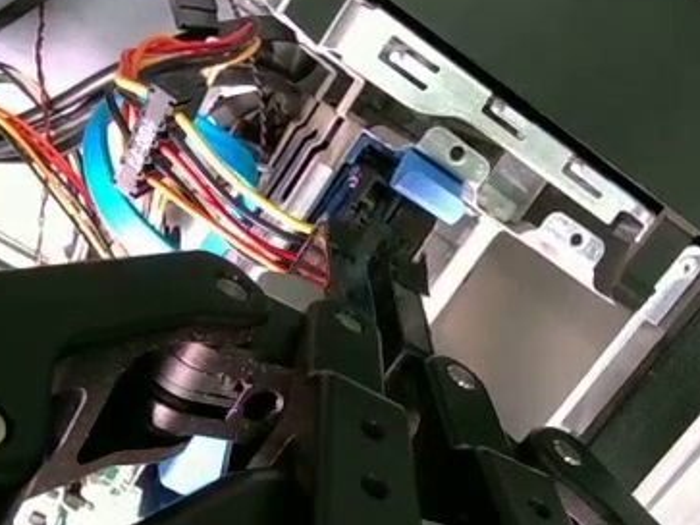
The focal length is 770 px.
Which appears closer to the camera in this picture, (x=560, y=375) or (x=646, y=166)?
(x=646, y=166)

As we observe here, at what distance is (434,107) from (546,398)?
3.40 inches

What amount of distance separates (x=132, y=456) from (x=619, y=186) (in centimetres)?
11.8

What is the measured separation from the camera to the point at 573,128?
16.1 centimetres

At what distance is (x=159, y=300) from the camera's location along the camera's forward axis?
10.0 cm

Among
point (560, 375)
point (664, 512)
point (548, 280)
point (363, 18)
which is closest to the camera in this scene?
point (363, 18)

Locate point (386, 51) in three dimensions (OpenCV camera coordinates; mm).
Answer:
(7, -41, 156)

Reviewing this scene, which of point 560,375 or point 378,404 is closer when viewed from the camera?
point 378,404

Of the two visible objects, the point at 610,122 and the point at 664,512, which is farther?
the point at 664,512

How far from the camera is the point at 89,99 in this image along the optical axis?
0.253 meters

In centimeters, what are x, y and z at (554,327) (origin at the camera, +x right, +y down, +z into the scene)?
(6.2, 2.0, 23.3)

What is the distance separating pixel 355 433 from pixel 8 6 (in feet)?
0.883

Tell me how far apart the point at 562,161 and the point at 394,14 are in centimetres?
4.7

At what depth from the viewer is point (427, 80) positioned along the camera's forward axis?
0.521 feet

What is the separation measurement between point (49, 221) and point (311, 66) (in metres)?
0.128

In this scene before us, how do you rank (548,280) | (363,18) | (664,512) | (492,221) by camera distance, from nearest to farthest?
(363,18) < (492,221) < (548,280) < (664,512)

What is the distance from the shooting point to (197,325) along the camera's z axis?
10.3cm

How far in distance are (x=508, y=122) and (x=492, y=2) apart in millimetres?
24

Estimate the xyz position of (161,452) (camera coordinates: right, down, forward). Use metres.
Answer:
(-0.030, 0.030, 0.117)

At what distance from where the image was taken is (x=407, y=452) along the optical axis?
9.3 cm

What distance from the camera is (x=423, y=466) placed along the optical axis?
114mm

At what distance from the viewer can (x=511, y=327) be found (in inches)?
10.58

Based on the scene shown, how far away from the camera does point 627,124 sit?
163mm
